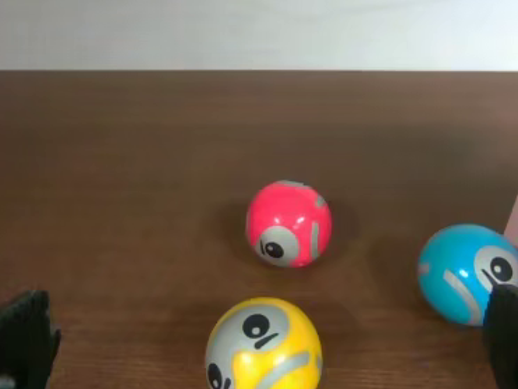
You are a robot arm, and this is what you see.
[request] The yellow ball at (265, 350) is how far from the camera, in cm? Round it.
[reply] Roughly 20 centimeters from the viewpoint.
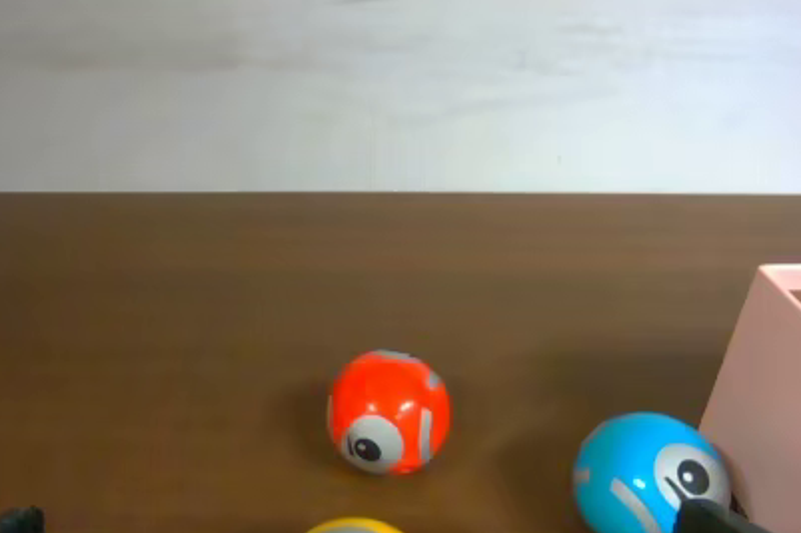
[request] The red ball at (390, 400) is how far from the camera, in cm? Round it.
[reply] Roughly 29 centimeters from the viewpoint.
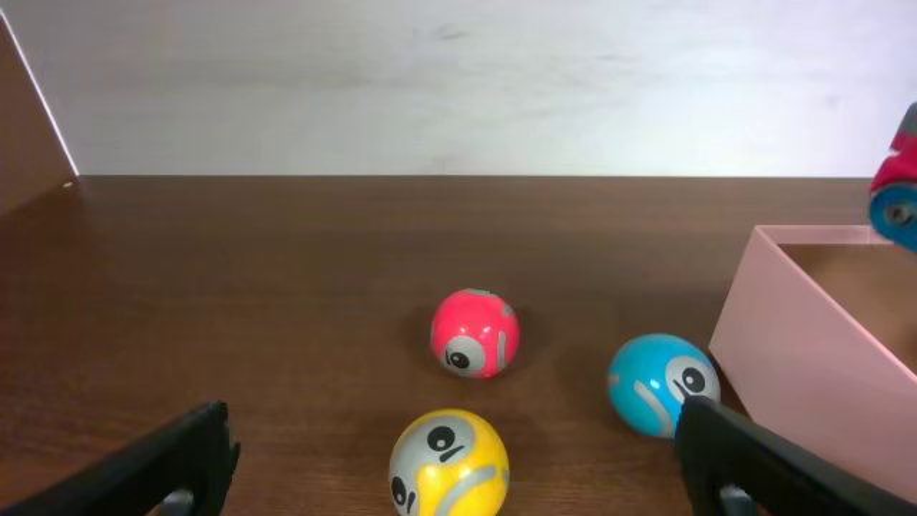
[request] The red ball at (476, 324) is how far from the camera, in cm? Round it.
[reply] Roughly 29 centimeters from the viewpoint.
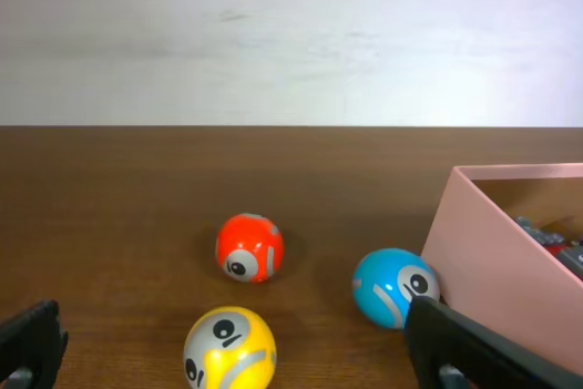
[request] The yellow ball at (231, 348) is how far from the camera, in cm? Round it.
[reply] Roughly 20 centimeters from the viewpoint.
